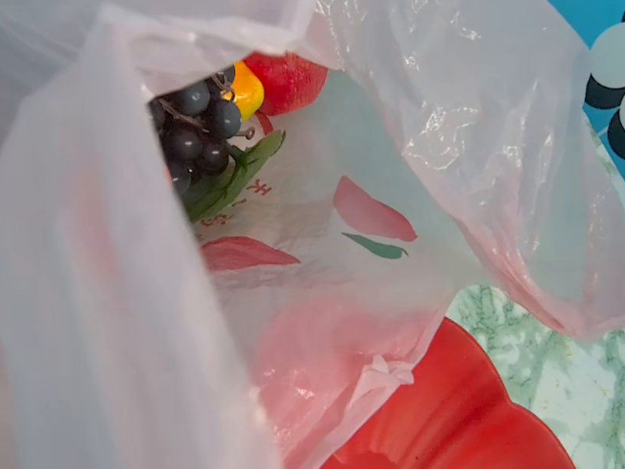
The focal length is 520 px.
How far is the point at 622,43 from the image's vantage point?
70.0 centimetres

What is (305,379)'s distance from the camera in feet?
0.67

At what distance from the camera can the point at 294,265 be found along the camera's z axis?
9.59 inches

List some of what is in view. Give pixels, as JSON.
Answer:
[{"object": "orange mango", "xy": [247, 89]}]

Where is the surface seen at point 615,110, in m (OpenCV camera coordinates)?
(0.402, -0.154, 0.715)

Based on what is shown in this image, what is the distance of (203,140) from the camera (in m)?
0.26

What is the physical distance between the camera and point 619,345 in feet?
1.59

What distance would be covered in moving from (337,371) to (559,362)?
283 mm

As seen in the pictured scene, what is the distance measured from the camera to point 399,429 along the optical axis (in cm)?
28.7

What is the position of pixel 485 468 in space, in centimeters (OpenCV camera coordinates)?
(9.6, 12.1, 29.3)

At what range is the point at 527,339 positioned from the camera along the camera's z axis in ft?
1.35

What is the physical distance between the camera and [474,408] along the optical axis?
0.954 ft
